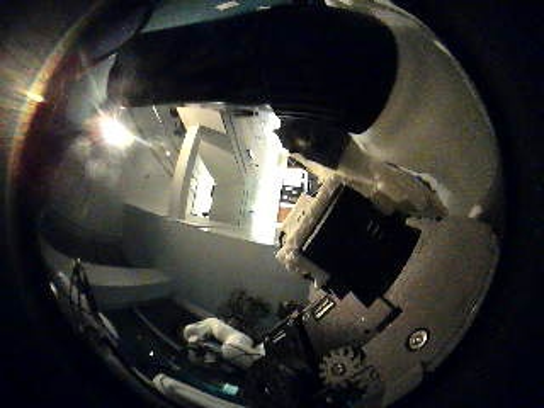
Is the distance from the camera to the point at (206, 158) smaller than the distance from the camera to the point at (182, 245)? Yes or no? No
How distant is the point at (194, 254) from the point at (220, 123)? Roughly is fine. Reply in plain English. The segment joining the point at (220, 123) and the point at (194, 254) has a length of 3.2 m.
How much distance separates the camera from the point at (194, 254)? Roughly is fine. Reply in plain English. The distance between the lens and the point at (194, 254) is 2.3 m.
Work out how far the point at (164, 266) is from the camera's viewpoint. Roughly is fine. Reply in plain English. Seen from the camera, the point at (164, 266) lies at a depth of 2.3 m.
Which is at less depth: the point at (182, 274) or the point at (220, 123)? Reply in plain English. In the depth comparison of the point at (182, 274) and the point at (220, 123), the closer one is the point at (182, 274).
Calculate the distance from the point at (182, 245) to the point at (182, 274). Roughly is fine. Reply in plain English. Between the point at (182, 245) and the point at (182, 274), the distance is 0.6 m.
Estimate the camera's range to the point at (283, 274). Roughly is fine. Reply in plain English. The depth of the point at (283, 274) is 2.0 m.
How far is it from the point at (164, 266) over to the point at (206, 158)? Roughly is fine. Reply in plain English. A straight line from the point at (164, 266) to the point at (206, 158) would be 3.3 m long.
